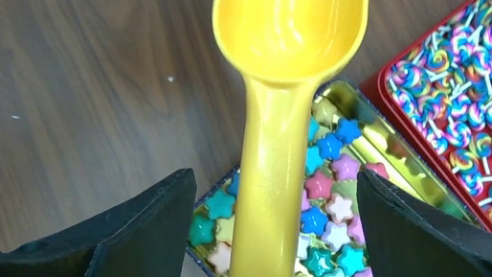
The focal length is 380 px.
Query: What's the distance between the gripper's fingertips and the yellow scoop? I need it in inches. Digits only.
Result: 2.7
